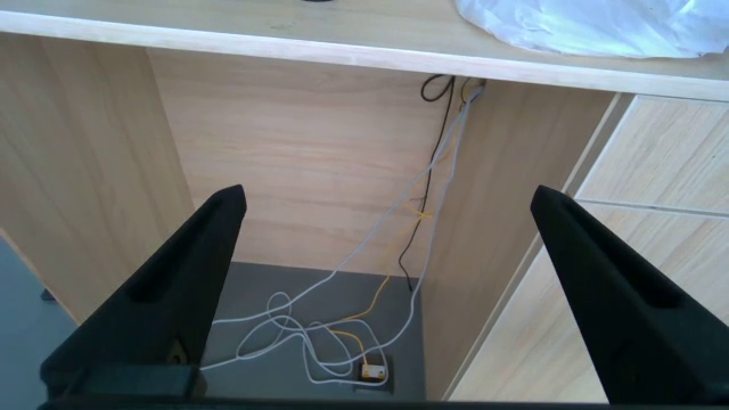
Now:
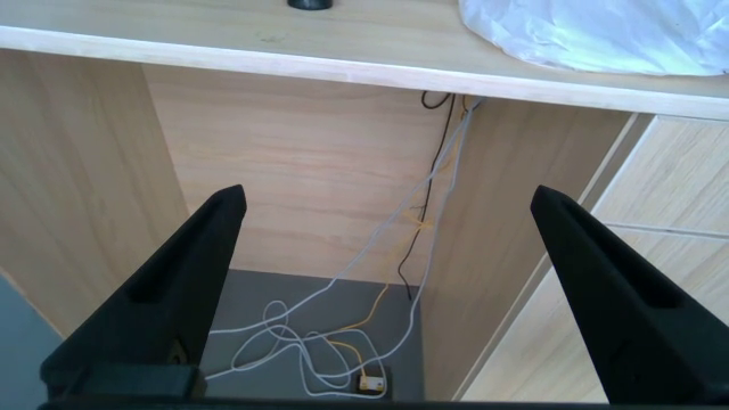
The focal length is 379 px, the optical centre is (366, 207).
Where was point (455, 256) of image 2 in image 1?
[454, 245]
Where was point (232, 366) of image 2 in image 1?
[237, 354]
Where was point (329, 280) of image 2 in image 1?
[330, 272]
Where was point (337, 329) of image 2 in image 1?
[339, 319]
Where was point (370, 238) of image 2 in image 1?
[372, 230]
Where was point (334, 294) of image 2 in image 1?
[335, 285]
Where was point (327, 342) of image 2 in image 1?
[329, 331]
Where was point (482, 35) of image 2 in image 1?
[475, 23]
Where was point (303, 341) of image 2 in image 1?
[306, 330]
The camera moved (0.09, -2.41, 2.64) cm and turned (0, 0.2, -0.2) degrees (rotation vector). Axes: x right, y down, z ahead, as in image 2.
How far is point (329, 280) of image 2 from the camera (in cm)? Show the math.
Match in image 1: (330, 272)
Lens distortion: small
With the camera's turn undone = (330, 272) rotated by (0, -0.2, 0.2) degrees = (328, 272)
Shift in y = 272 - 280 = -8 px, too small to triangulate
Depth ≈ 130.6 cm
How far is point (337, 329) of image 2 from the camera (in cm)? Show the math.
Match in image 1: (339, 319)
Lens distortion: small
With the camera's turn undone = (339, 319) rotated by (0, -0.2, 0.2) degrees = (337, 319)
Shift in y = 319 - 329 = -10 px
Pixels from centre = 319 - 207 = 112 px
Depth = (focal length × move down - pixels from centre × move ahead) / shift = (379 × (-2.41) - 112 × 2.64) / (-10) = (-913.39 - 295.68) / (-10) = -1209.07 / (-10) = 120.9 cm
